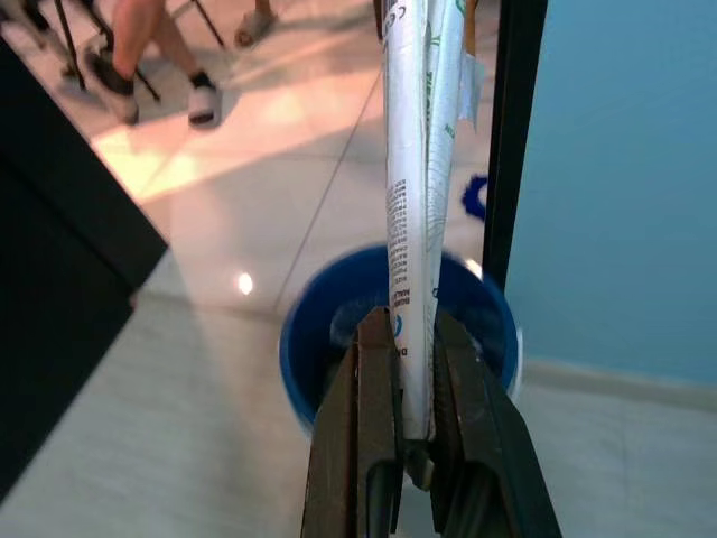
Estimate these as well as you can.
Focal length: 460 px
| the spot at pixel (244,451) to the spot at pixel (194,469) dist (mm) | 96 |
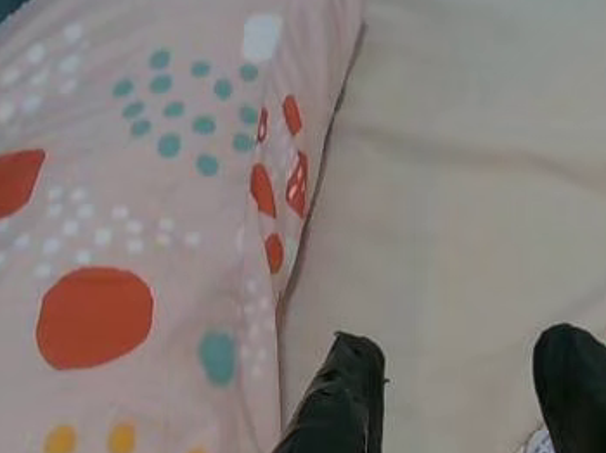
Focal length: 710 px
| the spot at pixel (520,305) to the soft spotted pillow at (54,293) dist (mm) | 256 |
